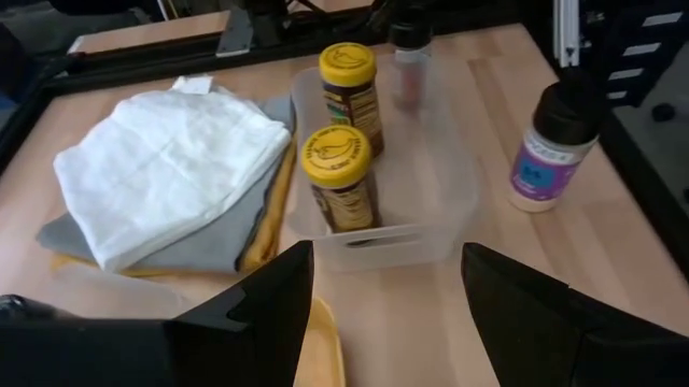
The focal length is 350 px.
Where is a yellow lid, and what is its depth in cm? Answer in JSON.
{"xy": [336, 151], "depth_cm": 23.9}
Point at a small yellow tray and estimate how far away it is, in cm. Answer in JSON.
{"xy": [321, 366], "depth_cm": 26.4}
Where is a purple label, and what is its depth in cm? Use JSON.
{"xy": [542, 177], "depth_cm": 27.7}
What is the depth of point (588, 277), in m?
0.277
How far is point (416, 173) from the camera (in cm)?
35.8
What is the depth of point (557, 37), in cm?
42.5
